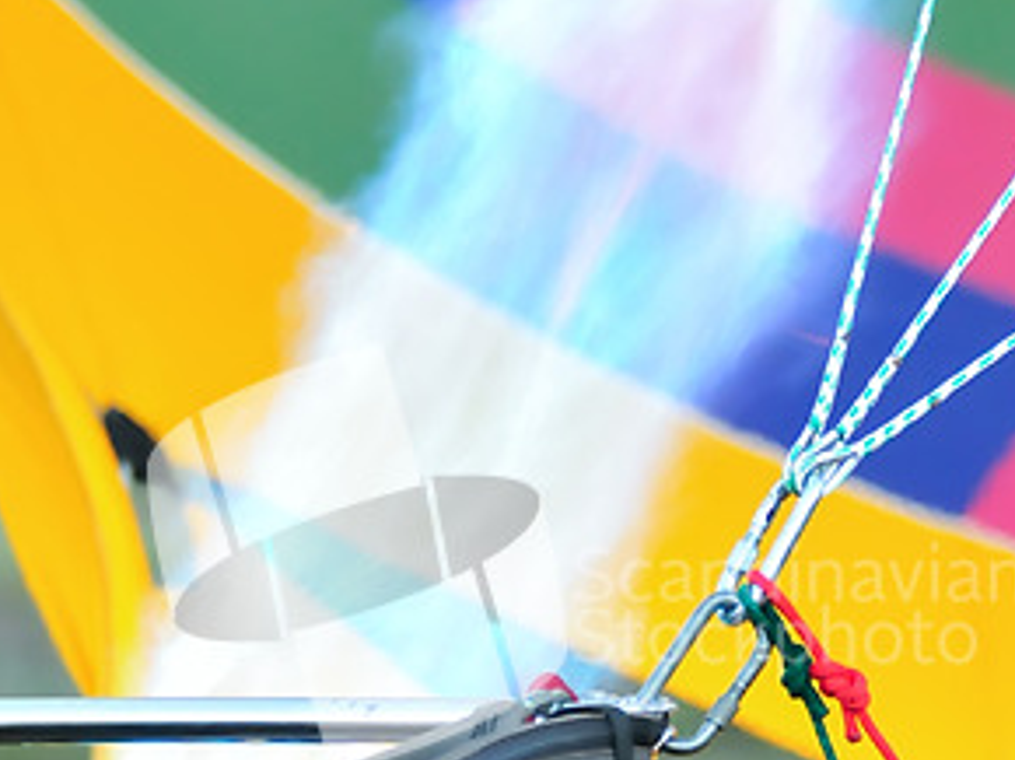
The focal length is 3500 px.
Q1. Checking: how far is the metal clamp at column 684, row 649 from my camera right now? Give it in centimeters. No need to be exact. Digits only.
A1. 223

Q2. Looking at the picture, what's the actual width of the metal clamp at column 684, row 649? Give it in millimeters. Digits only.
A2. 58

